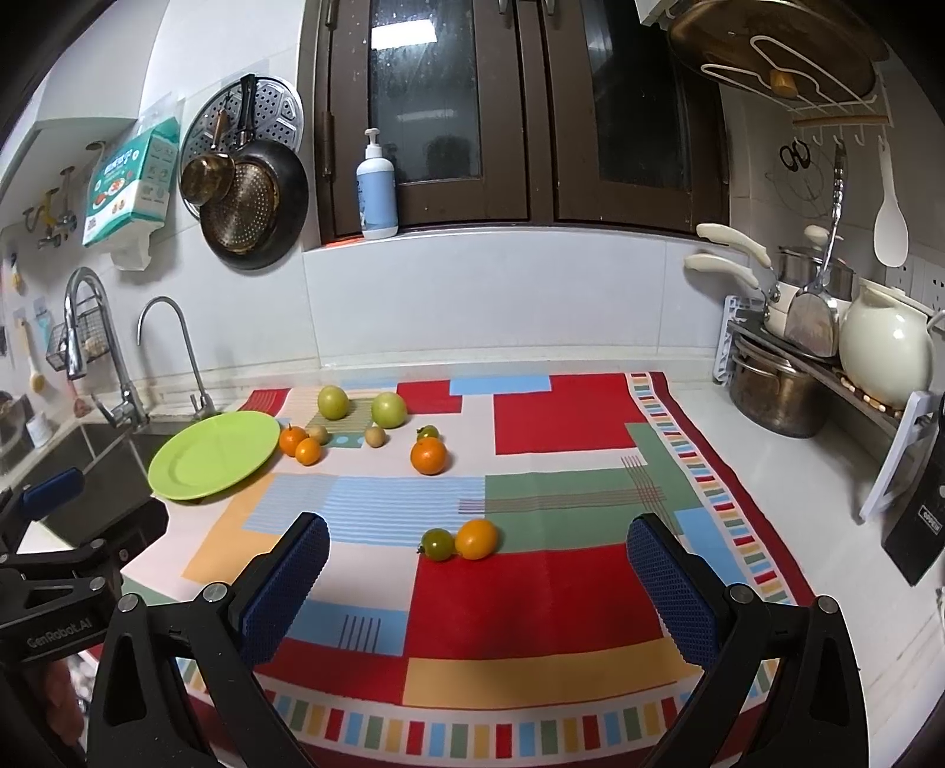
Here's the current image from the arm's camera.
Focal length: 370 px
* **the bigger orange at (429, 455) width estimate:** 4cm.
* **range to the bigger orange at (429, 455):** 38cm.
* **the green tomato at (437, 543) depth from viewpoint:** 28cm.
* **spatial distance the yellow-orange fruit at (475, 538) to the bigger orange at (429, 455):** 13cm.
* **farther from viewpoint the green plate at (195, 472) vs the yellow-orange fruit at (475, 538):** The green plate.
